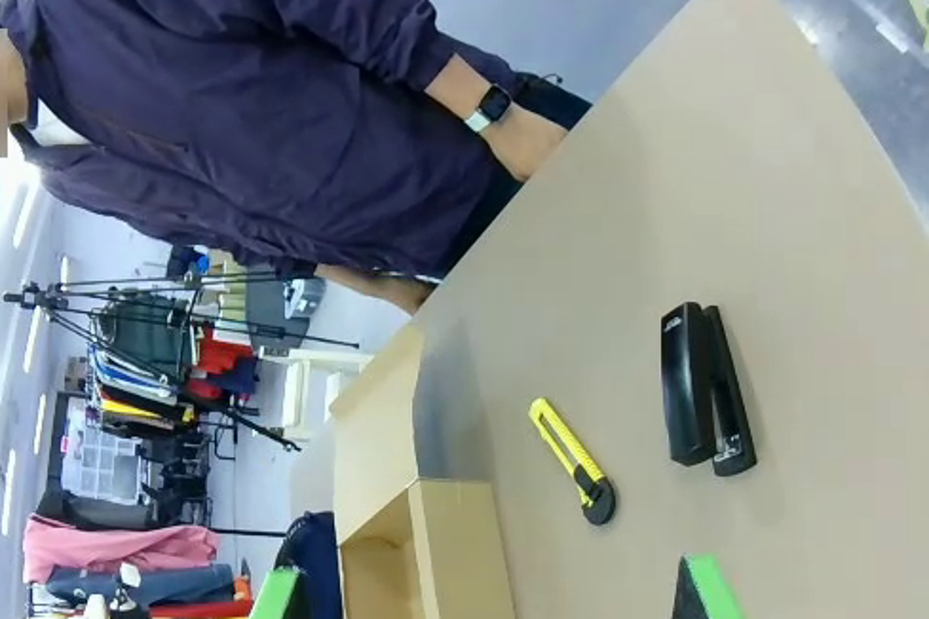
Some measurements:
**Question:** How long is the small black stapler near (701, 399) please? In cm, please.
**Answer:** The actual length of the small black stapler near (701, 399) is close to 12 centimetres.

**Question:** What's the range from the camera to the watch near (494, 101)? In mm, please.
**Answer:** From the viewpoint of this photo, the watch near (494, 101) is 751 millimetres away.

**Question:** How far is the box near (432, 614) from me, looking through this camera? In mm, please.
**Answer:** The distance from the camera to the box near (432, 614) is 606 millimetres.

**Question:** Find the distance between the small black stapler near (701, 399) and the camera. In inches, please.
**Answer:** The range from the camera to the small black stapler near (701, 399) is 17 inches.

